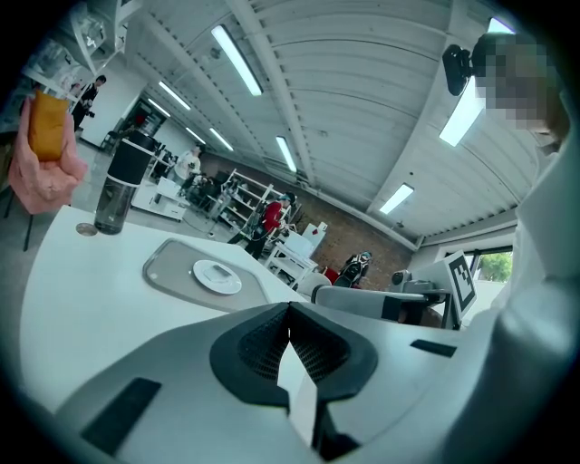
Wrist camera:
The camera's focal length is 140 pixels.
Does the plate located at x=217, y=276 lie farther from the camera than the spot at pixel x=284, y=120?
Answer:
no
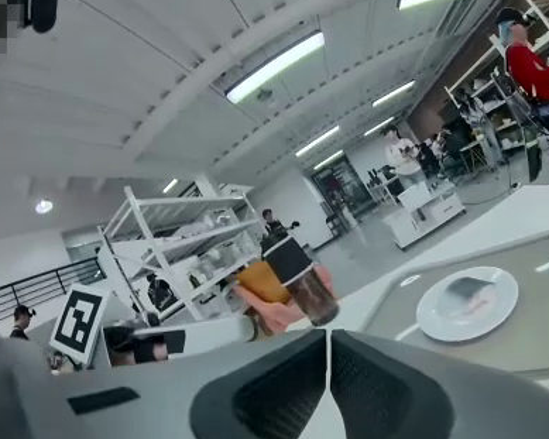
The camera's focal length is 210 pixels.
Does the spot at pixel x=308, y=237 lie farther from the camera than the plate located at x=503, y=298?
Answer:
yes
